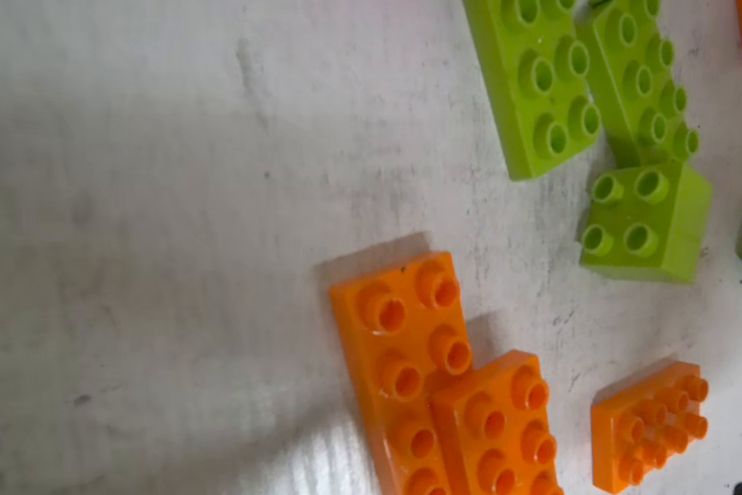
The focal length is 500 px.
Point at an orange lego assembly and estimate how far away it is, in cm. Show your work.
Position in the image: (650, 420)
Edge pixels: (627, 389), (665, 461)
Span in pixels = √((665 - 627)² + (461 - 389)²) = 81 px
Actual span ≈ 3.1 cm
Depth = focal length × actual span / span in pixels = 500 × 3.1 / 81 = 19.1 cm
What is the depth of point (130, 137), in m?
0.092
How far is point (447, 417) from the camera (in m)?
0.125
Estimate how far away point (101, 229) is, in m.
0.091
